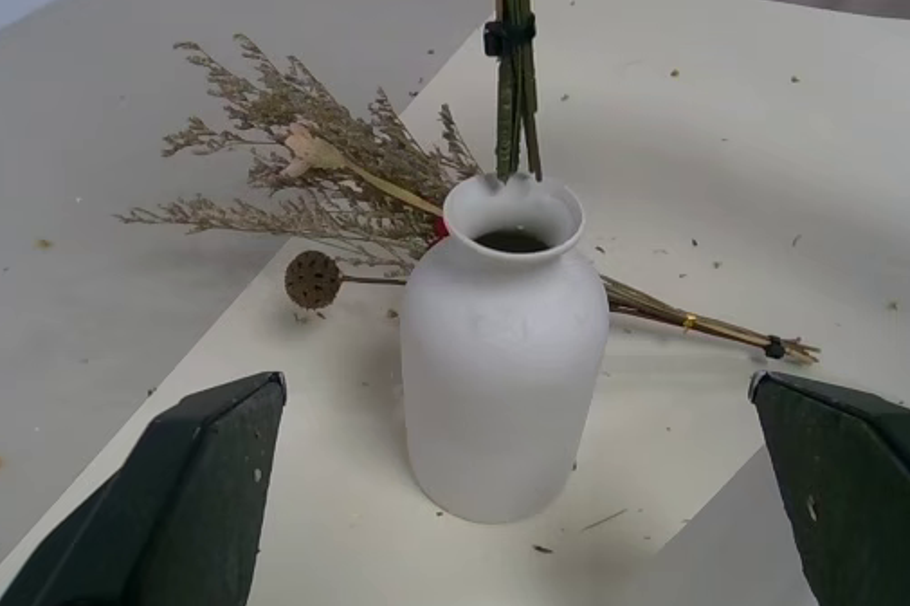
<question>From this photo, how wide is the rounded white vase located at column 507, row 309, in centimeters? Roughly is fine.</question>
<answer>My estimate is 7 centimeters.</answer>
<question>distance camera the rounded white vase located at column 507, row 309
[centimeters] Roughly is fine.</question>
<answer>Somewhere near 22 centimeters.</answer>
